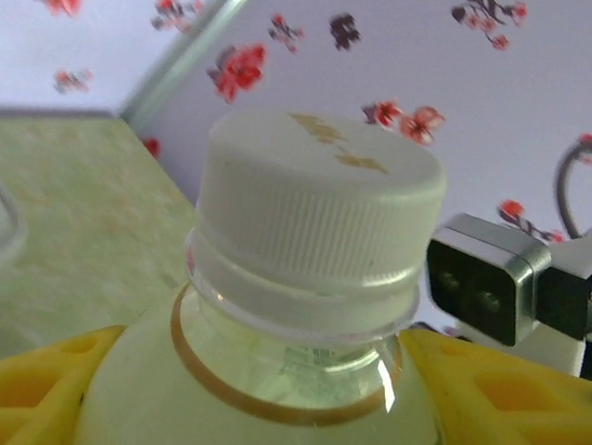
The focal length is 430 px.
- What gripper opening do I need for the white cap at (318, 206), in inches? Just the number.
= 1.5
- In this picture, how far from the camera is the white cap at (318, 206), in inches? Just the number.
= 2.2
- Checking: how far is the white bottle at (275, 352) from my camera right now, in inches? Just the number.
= 2.6
